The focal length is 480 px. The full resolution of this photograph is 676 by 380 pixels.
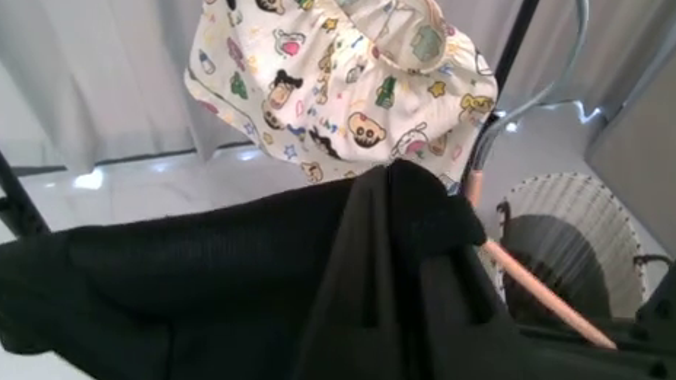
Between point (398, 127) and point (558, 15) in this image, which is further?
point (558, 15)

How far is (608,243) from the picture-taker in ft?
3.571

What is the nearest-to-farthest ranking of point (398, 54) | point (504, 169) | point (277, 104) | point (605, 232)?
point (398, 54)
point (277, 104)
point (605, 232)
point (504, 169)

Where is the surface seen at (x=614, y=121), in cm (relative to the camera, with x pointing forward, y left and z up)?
(168.8, -101.4, 25.1)

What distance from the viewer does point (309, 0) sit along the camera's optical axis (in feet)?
1.865

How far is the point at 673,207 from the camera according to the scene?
1.490 metres

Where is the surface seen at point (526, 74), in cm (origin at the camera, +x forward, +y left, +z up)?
(179.5, -73.1, 44.5)

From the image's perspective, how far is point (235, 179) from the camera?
1596mm

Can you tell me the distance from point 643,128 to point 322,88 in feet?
4.671

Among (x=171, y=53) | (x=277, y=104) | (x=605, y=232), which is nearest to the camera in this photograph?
(x=277, y=104)

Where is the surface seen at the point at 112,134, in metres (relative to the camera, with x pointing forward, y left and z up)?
(1.531, 0.724, 0.178)

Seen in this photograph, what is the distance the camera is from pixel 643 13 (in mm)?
1646

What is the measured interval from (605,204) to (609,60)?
0.988 m

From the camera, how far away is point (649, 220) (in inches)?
62.63

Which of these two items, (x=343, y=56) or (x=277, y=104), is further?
(x=277, y=104)

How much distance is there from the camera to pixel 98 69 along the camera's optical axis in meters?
1.334

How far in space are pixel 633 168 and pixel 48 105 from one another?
1.898 m

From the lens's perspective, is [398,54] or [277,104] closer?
[398,54]

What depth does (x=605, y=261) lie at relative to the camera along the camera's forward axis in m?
1.091

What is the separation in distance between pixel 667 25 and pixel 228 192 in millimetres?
1625

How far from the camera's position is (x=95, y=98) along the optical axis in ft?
4.619

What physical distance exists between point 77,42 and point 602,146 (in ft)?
5.827

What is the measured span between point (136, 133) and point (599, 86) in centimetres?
180.3
